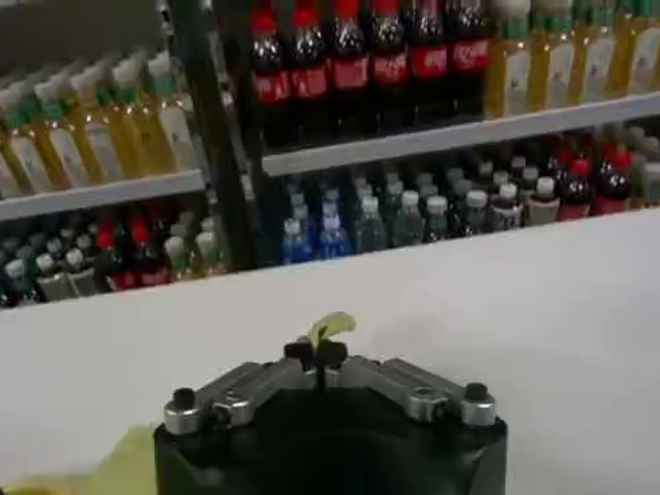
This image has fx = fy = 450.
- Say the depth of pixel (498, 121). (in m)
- It's 0.839 m away.
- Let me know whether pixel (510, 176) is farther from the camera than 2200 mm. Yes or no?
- No.
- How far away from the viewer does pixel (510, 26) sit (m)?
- Roughly 0.788 m.
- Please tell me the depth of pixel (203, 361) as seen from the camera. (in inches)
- Roughly 11.7 in from the viewpoint.
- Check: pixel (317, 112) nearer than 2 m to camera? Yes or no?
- Yes.
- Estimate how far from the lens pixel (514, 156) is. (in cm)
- Its depth is about 104.6 cm.
